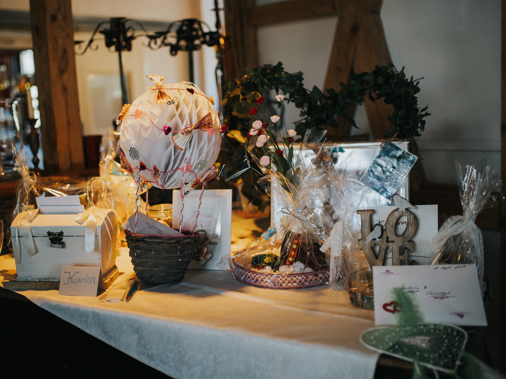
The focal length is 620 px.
[request] What depth would a depth sensor at the camera report for the gift basket wrapped in cellophane located at <296, 221>?
[reply] Seen from the camera, the gift basket wrapped in cellophane located at <296, 221> lies at a depth of 1.65 m.
[request] Depth order question: does the white envelope located at <432, 292> come after the paper honeycomb balloon going away from the camera?
[reply] No.
[request] what depth is the round tray located at <281, 279> at
[reply] Seen from the camera, the round tray located at <281, 279> lies at a depth of 1.60 m.
[request] How far away from the viewer does the white wooden box sit?
[reply] The white wooden box has a depth from the camera of 1.65 m.
[request] Guess how far the box lid is from the lens.
[reply] Measured from the camera, the box lid is 1.65 m away.
[request] Estimate how far the round tray located at <281, 279> lies from the paper honeycomb balloon located at <170, 135> in the physical scene.
[reply] The distance from the paper honeycomb balloon located at <170, 135> to the round tray located at <281, 279> is 0.47 m.
[request] For my depth test, please say which of the surface at <446, 62> and the surface at <201, 113> is the farther object.
[reply] Ranking the surface at <446, 62> and the surface at <201, 113> by depth, the farther comes out as the surface at <446, 62>.
